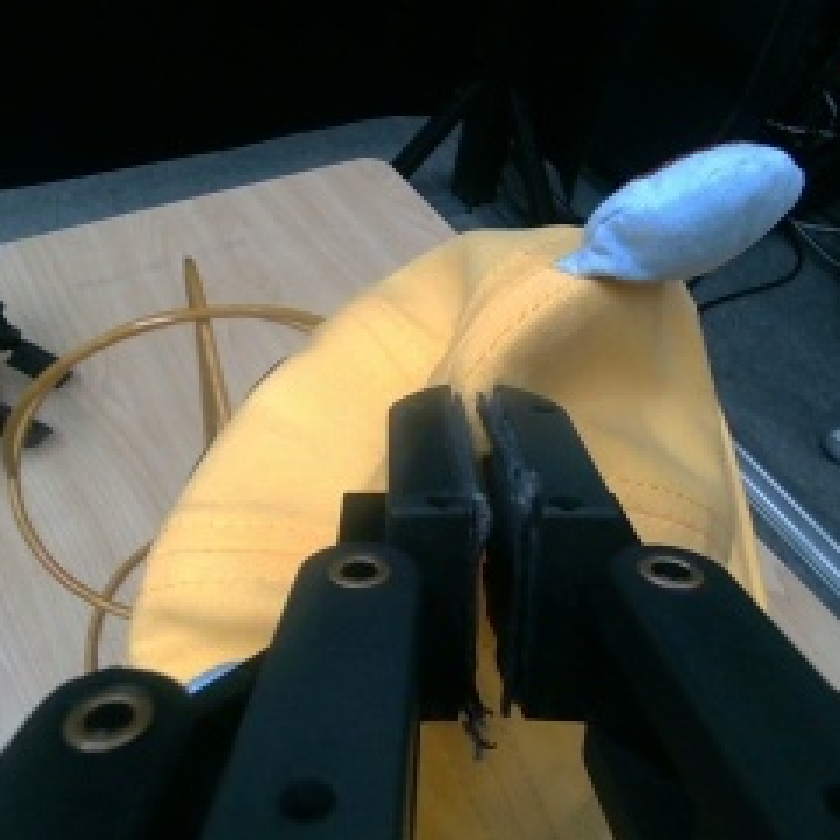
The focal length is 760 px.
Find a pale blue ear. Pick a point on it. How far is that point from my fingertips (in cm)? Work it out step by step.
Where the fingertips would meet: pixel (454, 463), depth ≈ 11.2 cm
Pale blue ear: pixel (638, 229), depth ≈ 11.2 cm
Forward = object depth - fingertip depth = 11.2 - 11.2 = 0.0 cm
Right of the fingertips ≈ 2.7 cm
Down from the fingertips ≈ -3.5 cm
Straight-line distance = sqrt(forward^2 + right^2 + down^2) = sqrt(0.0^2 + 2.7^2 + (-3.5)^2) = 4.4 cm
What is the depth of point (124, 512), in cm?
49.8
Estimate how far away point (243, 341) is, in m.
0.606
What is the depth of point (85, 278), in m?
0.634
